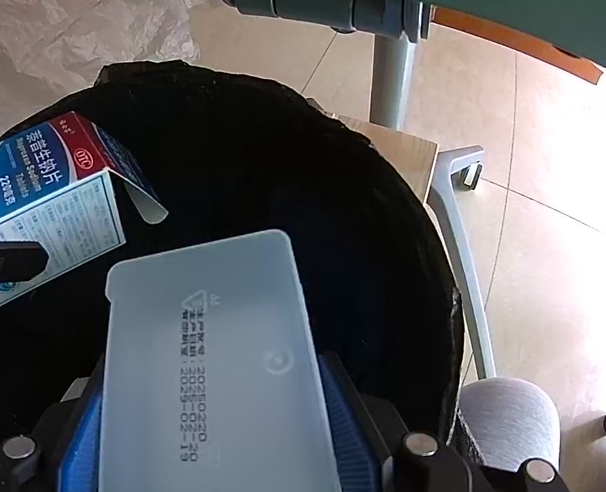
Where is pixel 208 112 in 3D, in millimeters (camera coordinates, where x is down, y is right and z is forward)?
(-61, -41, 184)

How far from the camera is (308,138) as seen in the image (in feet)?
0.550

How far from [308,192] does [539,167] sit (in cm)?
105.7

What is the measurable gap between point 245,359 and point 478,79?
51.02 inches

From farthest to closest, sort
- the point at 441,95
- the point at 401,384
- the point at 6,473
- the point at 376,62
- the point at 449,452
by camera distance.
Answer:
1. the point at 441,95
2. the point at 376,62
3. the point at 401,384
4. the point at 449,452
5. the point at 6,473

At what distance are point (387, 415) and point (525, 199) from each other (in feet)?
3.397

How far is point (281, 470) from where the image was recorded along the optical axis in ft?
0.250

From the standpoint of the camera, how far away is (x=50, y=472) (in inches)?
2.44

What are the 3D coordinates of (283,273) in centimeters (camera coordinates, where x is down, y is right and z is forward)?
(0.7, -0.5, 10.7)

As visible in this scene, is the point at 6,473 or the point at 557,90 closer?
the point at 6,473

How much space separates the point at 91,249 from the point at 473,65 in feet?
4.323

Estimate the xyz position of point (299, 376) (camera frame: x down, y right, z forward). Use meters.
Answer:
(0.028, 0.000, 0.090)

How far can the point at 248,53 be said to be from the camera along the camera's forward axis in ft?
3.940

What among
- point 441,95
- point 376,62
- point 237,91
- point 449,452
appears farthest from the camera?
point 441,95

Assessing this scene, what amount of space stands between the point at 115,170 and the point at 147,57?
1.547 ft

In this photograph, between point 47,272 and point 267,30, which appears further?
point 267,30

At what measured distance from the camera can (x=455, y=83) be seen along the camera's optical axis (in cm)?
112.6

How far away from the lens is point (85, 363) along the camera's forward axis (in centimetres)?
24.8

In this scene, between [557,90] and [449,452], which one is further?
[557,90]

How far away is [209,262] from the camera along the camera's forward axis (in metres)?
0.112

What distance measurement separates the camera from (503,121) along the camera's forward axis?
106.7 cm

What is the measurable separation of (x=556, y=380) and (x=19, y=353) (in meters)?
0.939

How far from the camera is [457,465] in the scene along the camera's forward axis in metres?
0.071
